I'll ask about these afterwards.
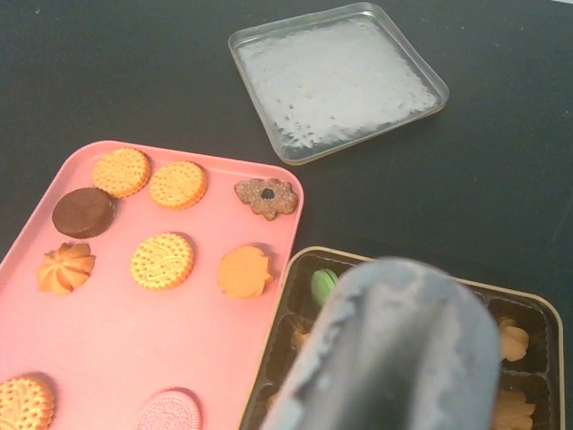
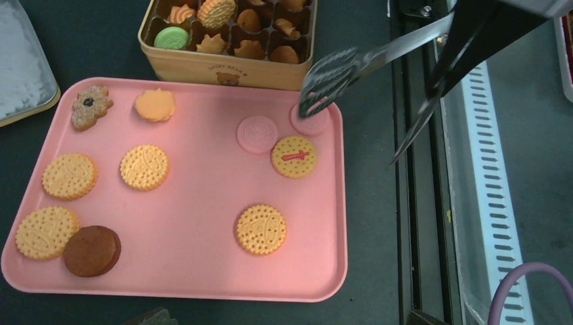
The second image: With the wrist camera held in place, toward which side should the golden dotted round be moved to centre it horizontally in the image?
Right
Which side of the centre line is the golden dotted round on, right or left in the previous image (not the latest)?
Left
